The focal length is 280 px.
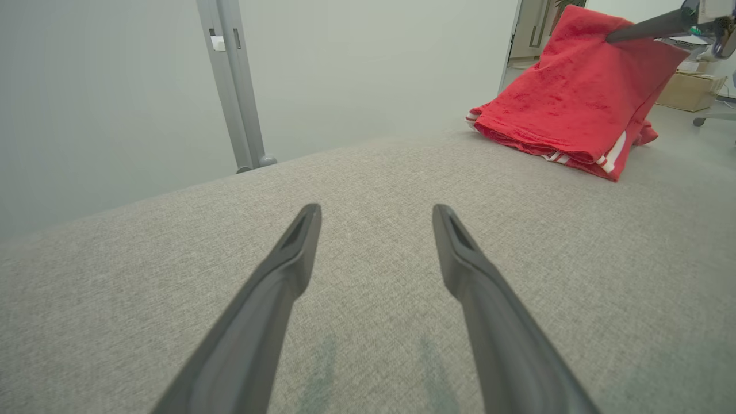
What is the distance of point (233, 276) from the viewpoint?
0.552 ft

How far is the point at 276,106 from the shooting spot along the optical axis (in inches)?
24.64

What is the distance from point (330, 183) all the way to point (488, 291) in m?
0.216

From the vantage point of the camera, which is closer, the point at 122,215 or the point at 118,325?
the point at 118,325

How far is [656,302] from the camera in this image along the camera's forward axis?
0.531 feet

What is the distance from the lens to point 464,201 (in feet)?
0.799

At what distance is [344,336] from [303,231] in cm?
7.8

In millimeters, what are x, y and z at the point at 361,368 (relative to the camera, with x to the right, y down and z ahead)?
(-4, 79, 125)

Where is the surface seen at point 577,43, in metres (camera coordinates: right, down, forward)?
(0.271, -0.200, 0.359)

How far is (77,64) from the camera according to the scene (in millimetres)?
397

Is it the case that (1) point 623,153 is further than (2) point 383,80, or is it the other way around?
(2) point 383,80

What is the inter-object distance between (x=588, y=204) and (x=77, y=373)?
0.363m

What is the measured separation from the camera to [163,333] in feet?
0.447

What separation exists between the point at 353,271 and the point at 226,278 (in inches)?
3.05

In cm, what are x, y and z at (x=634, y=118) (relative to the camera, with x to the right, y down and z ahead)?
(32.6, -9.5, 33.5)

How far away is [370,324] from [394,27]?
2.571 ft

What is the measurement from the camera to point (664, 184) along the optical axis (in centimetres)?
29.1

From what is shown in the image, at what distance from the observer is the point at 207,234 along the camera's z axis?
8.10 inches

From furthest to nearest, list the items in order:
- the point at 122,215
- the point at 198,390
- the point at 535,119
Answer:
the point at 535,119 > the point at 122,215 > the point at 198,390

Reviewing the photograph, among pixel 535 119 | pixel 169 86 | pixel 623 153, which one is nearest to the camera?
pixel 623 153

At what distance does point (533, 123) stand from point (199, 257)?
1.283 ft

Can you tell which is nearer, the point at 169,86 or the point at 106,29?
the point at 106,29

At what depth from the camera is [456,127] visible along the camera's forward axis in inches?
17.45
